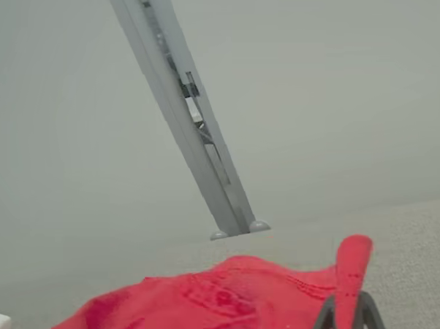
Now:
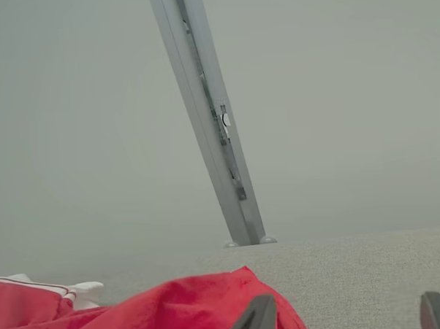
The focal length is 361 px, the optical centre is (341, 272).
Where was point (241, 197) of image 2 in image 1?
[224, 181]
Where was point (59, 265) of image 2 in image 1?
[39, 273]
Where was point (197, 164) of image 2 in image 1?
[171, 147]
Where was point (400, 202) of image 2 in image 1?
[406, 172]
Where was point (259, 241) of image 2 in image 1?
[248, 228]
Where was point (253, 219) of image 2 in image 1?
[240, 204]
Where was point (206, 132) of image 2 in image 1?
[176, 109]
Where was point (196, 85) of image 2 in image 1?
[157, 54]
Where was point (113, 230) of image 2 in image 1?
[90, 230]
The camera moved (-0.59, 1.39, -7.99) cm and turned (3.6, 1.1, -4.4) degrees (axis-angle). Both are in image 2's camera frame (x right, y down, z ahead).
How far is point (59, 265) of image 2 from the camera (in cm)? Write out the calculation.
In image 1: (39, 273)
Lens distortion: too large to triangulate
Estimated depth ≈ 81.0 cm
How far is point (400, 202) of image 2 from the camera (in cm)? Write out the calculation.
In image 1: (406, 172)
Lens distortion: small
With the camera's turn undone = (406, 172) rotated by (-3.6, -1.1, 4.4) degrees = (404, 201)
Parallax in x = 404 - 400 = 4 px, too small to triangulate
Estimated depth ≈ 71.7 cm
